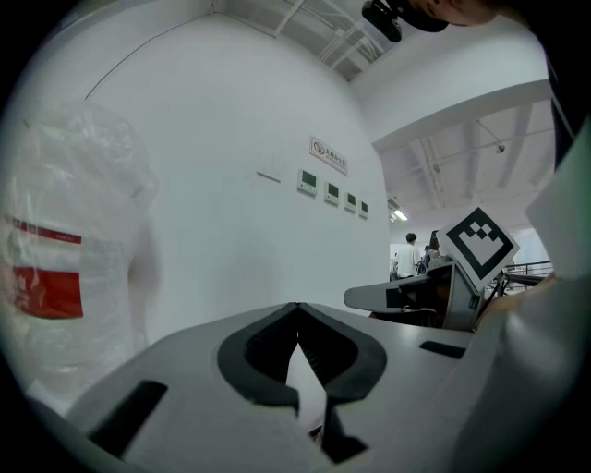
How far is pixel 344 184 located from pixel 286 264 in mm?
496

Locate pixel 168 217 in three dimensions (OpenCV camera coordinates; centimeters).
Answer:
(-30.4, -4.5, 26.4)

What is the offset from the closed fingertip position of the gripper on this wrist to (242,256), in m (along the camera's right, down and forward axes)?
(-0.151, 0.001, 0.251)

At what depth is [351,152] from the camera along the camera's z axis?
736 millimetres

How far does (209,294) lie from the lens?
302mm

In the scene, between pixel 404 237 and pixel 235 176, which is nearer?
pixel 235 176

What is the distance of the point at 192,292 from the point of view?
0.920ft

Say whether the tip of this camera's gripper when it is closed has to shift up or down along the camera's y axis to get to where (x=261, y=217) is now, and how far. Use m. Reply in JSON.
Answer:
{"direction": "up", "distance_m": 0.108}

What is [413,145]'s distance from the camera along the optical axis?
6.808 ft

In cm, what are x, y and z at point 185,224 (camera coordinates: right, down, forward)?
(-26.9, -2.9, 28.7)

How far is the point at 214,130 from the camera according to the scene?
1.084ft

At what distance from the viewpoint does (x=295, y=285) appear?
0.44 meters

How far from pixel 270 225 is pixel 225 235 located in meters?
0.13

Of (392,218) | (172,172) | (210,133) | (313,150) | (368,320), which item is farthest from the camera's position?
(392,218)

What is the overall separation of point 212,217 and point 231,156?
193 millimetres

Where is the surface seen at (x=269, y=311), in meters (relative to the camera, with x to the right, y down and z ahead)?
(-0.018, 0.053, 0.089)

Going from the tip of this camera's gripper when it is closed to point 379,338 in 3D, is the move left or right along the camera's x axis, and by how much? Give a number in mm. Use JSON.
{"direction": "right", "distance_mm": 35}

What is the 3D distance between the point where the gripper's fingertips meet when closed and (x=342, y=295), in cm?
54.0

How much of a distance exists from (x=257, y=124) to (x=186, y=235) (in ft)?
1.44

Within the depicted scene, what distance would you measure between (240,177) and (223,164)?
6.1 centimetres

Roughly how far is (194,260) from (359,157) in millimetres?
1012

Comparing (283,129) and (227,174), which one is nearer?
(227,174)

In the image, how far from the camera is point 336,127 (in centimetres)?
69.3

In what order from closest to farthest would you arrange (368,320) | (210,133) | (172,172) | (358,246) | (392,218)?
(368,320) < (172,172) < (210,133) < (358,246) < (392,218)

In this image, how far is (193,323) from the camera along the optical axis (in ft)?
0.88

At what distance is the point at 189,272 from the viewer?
0.28 metres
